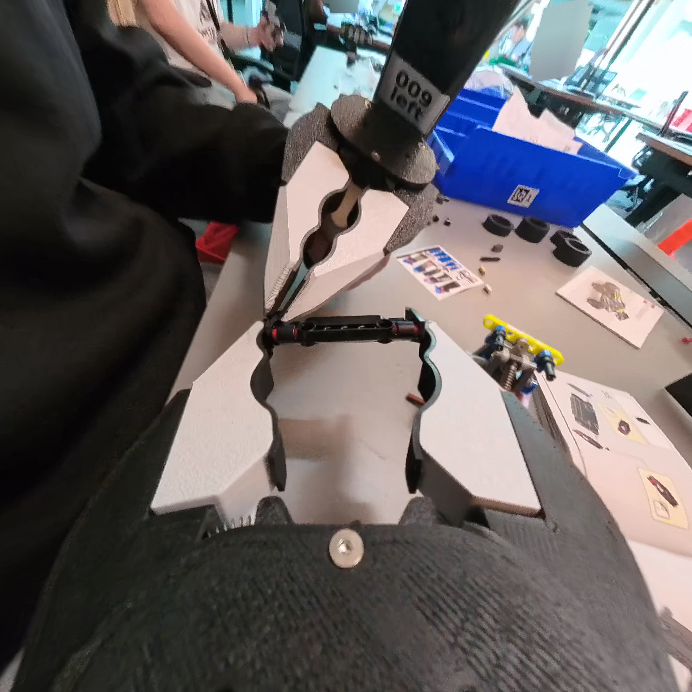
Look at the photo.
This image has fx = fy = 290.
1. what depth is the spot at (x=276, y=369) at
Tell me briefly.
Somewhere near 0.21 m.
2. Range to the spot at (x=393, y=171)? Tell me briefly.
Estimated at 0.17 m.
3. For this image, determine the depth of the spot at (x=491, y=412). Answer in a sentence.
The depth is 0.08 m.
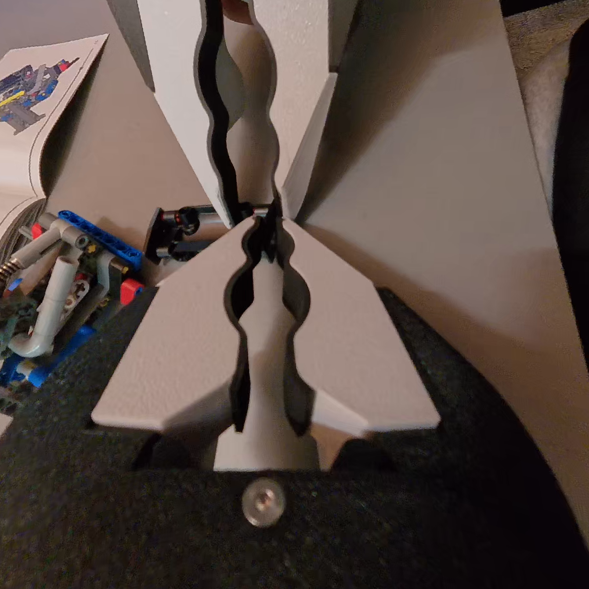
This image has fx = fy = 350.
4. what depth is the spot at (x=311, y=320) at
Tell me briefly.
Somewhere near 0.09 m.
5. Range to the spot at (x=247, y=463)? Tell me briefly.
Estimated at 0.15 m.
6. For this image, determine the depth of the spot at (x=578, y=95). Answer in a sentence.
The depth is 0.16 m.
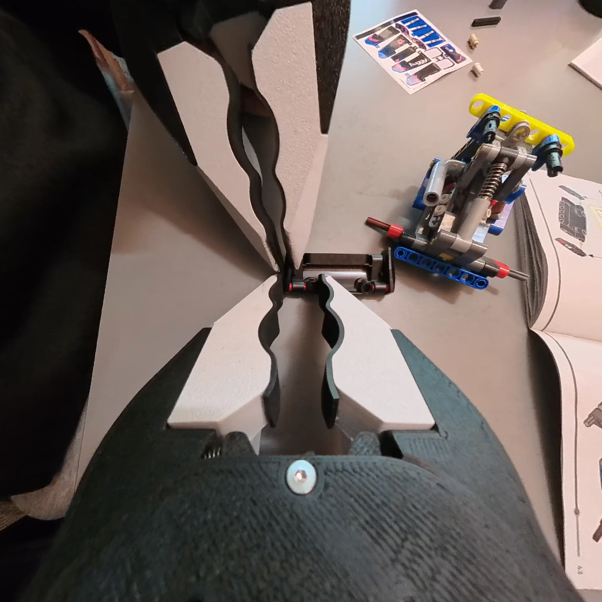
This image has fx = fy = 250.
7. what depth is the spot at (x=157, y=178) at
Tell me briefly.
Somewhere near 0.17 m.
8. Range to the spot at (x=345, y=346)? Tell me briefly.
Estimated at 0.09 m.
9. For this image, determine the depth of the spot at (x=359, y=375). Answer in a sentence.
The depth is 0.08 m.
